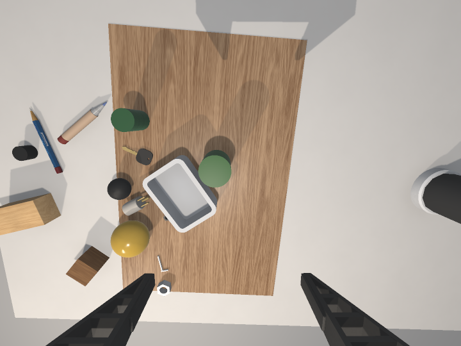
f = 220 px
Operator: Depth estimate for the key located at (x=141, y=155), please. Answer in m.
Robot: 0.399 m.
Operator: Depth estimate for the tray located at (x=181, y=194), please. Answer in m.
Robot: 0.417 m.
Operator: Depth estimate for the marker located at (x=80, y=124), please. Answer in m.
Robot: 0.373 m.
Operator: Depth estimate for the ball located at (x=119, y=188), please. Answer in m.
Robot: 0.377 m.
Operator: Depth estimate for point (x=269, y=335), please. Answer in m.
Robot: 1.549 m.
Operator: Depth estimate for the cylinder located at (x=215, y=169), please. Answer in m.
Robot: 0.342 m.
